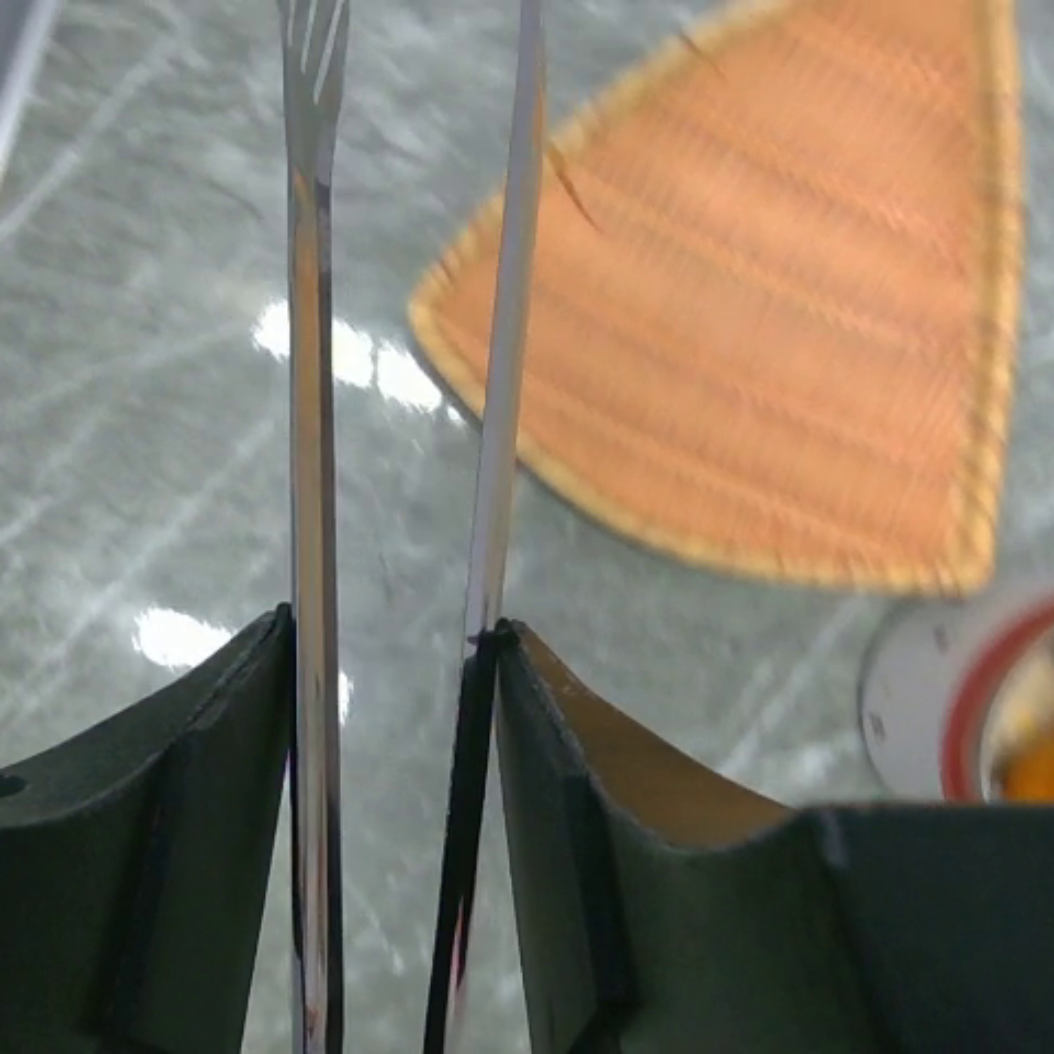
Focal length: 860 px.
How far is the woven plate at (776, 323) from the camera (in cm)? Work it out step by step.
Physical span ≈ 17.4 cm
Edges: (536, 260), (1018, 300)
Span in the image = √((1018 - 536)² + (300 - 260)²) = 484 px
Distance = focal length · physical span / span in the image = 860 · 17.4 / 484 = 30.9 cm
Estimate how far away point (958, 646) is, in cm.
30.0
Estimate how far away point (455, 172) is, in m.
0.334
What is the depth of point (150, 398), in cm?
33.9
